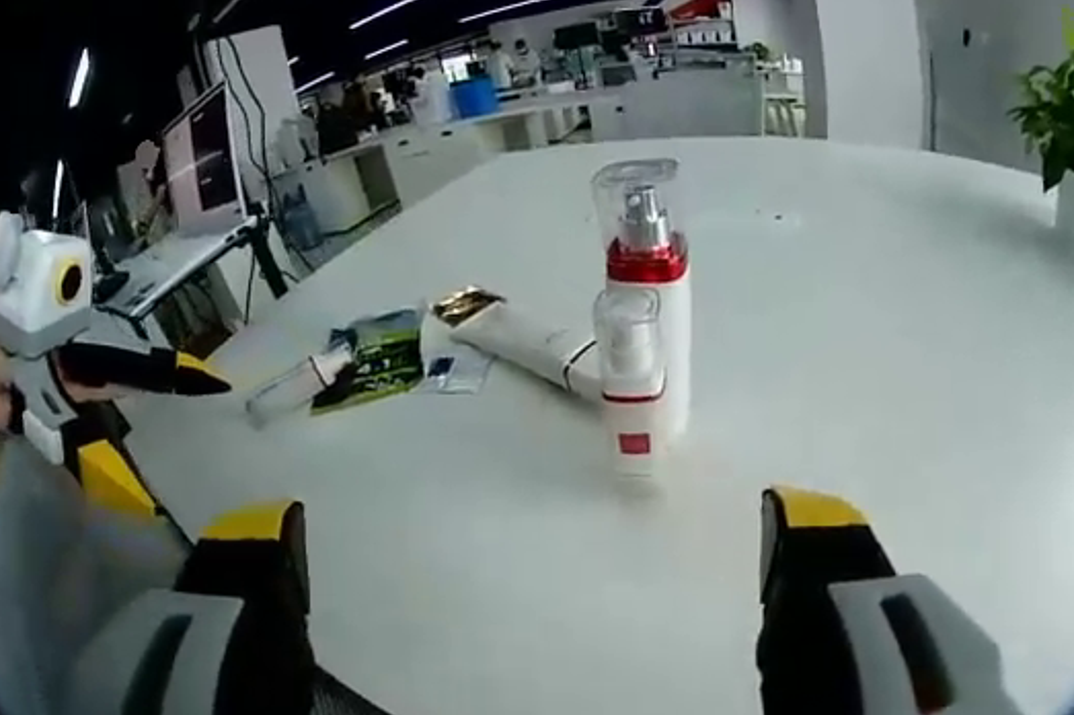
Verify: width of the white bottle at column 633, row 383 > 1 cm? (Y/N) Y
